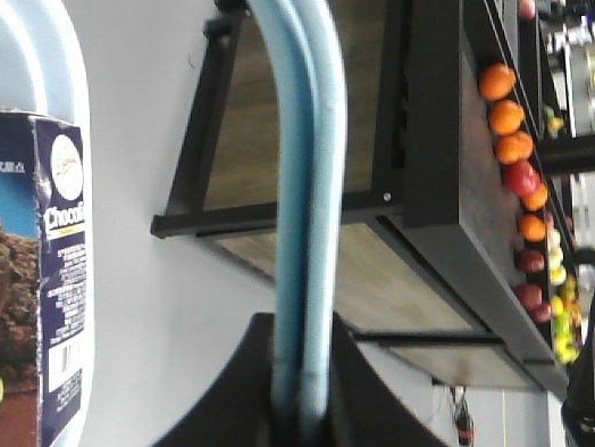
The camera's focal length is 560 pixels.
Input: How much extra depth does the cookies located at x=16, y=301 have over the blue strap handle located at x=308, y=189? [metres] Format: JSON
Output: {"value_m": 0.111}
Input: Depth to the surface at x=404, y=54, please. [metres] Format: JSON
Output: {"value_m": 1.227}
Input: How far is the surface at x=323, y=241 from where the picture was taken? [metres] Format: JSON
Output: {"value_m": 0.088}
Input: What's the depth to the surface at x=34, y=127? [metres] Format: JSON
Output: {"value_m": 0.193}
Input: Calculate the distance from the surface at x=60, y=319 to the blue strap handle located at x=308, y=189. [metres] Format: JSON
Output: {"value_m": 0.159}
Input: Guess how far the surface at x=39, y=341 is from the lens. [metres] Format: JSON
Output: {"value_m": 0.199}
Input: Would you say the surface at x=208, y=166 is behind the surface at x=60, y=319, depth-wise, from the camera's view? Format: JSON
Output: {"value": true}
